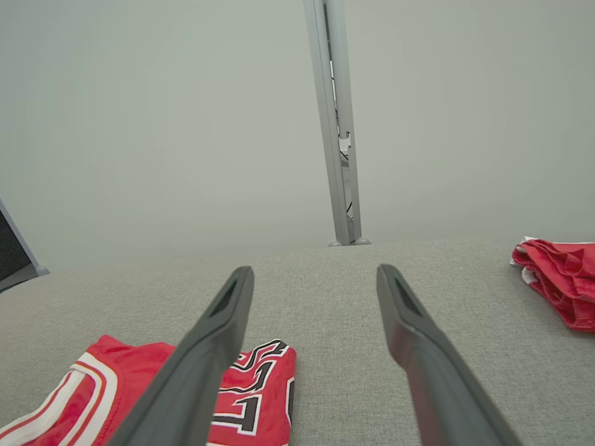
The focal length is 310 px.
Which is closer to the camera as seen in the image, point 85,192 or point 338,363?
point 338,363

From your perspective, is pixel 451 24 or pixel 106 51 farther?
pixel 106 51

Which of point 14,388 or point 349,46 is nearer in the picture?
point 14,388

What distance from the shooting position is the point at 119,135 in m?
0.759

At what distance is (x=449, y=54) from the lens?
22.10 inches

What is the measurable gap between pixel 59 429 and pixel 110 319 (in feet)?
0.616

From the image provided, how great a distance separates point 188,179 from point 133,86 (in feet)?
0.781

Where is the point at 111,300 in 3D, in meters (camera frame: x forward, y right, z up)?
(0.449, -0.268, -0.113)

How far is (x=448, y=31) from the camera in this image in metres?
0.547

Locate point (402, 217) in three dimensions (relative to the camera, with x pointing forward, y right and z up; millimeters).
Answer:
(716, 250, 13)

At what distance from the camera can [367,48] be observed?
23.25 inches

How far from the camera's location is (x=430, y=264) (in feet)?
1.231

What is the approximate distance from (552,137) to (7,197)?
1399 mm

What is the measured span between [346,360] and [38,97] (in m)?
0.941

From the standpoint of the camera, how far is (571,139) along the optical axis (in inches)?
22.19

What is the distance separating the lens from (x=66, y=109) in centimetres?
75.4

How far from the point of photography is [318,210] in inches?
29.39

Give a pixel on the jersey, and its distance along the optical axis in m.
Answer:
[124, 389], 0.249 m
